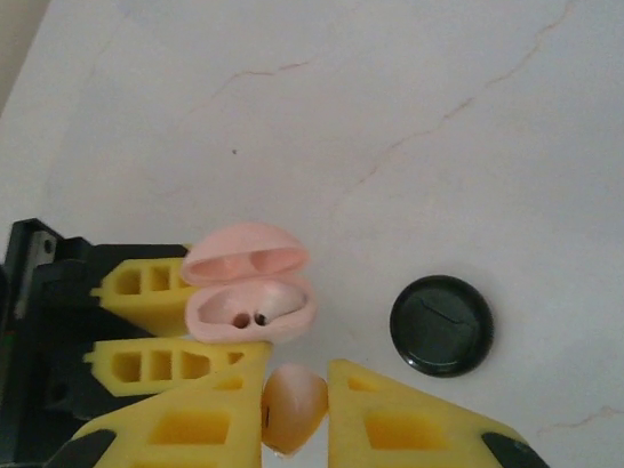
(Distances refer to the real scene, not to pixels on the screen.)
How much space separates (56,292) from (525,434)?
0.21 meters

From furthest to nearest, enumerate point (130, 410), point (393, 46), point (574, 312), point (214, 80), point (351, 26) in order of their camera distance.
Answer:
point (214, 80)
point (351, 26)
point (393, 46)
point (574, 312)
point (130, 410)

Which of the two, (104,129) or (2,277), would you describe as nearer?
(2,277)

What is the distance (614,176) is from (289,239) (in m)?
0.16

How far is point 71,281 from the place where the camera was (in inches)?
6.46

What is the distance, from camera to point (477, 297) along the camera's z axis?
0.21 metres

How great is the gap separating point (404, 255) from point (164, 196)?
0.21 meters

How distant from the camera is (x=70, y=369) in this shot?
15.1 cm

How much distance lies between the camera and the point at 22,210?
47.4 cm

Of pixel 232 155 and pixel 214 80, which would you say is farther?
pixel 214 80

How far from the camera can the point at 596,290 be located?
0.682 feet

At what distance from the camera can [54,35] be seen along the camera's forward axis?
546mm

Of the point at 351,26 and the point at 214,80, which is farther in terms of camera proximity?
the point at 214,80

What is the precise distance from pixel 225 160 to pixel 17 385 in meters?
0.22

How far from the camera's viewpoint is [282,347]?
27.7 cm

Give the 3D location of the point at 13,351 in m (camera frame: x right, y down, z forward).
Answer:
(-0.106, 0.042, 0.153)

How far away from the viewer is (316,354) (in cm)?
26.5

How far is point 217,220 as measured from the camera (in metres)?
0.33

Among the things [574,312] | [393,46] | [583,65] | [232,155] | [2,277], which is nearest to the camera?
[2,277]

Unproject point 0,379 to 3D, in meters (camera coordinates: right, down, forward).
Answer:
(-0.107, 0.050, 0.149)

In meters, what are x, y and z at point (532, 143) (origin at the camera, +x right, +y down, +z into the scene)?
(0.114, -0.047, 0.236)

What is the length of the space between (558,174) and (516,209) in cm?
2.6

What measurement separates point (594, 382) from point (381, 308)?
10.2 centimetres
